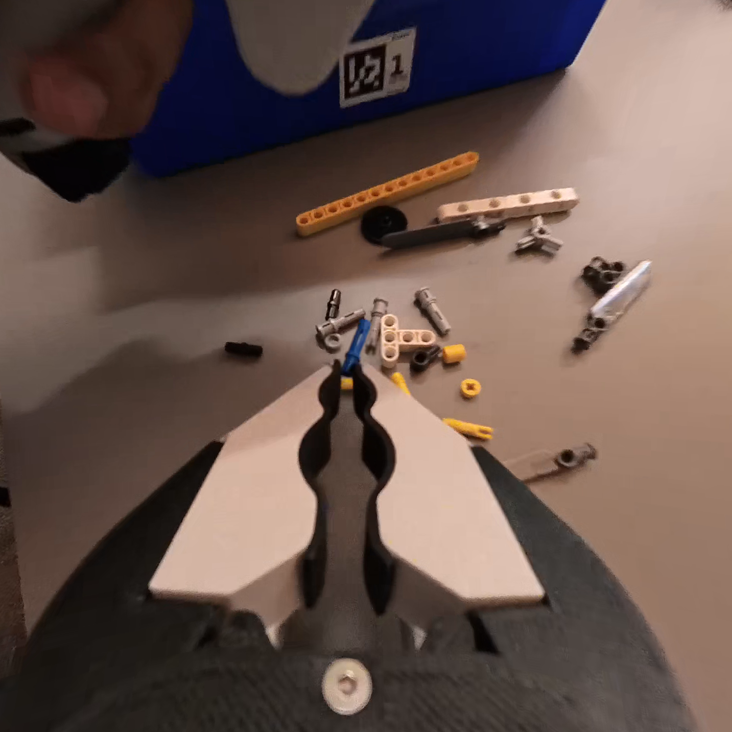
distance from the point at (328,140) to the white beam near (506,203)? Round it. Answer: distance from the point at (328,140) to the white beam near (506,203) is roughly 4 in
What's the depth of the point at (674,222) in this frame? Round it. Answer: The camera is separated from the point at (674,222) by 9 in.
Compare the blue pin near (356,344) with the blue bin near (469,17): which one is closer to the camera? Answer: In the comparison between the blue pin near (356,344) and the blue bin near (469,17), the closer to the camera is the blue pin.
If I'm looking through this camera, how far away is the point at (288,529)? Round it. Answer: The distance between the lens and the point at (288,529) is 3 in.
